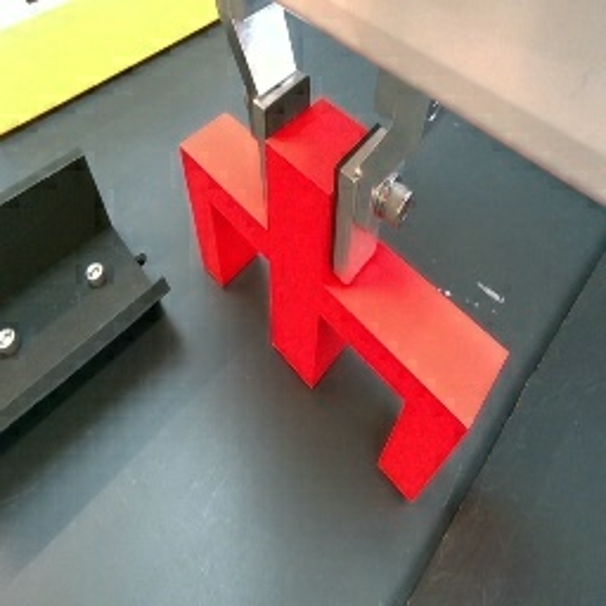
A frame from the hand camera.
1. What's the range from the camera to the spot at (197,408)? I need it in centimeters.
19.2 cm.
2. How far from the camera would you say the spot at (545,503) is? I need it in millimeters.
148 mm.
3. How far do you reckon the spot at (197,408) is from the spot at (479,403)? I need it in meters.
0.133 m.
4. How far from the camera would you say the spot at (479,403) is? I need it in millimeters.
122 mm.
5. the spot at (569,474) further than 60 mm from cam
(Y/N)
Y.
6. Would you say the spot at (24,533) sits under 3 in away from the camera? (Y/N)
N.
